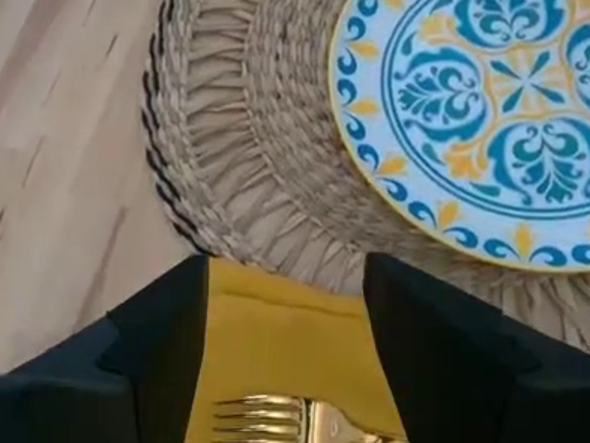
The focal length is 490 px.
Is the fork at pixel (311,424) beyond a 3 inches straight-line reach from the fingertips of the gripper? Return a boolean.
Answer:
True
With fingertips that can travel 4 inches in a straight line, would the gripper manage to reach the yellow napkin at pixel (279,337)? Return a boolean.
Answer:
False
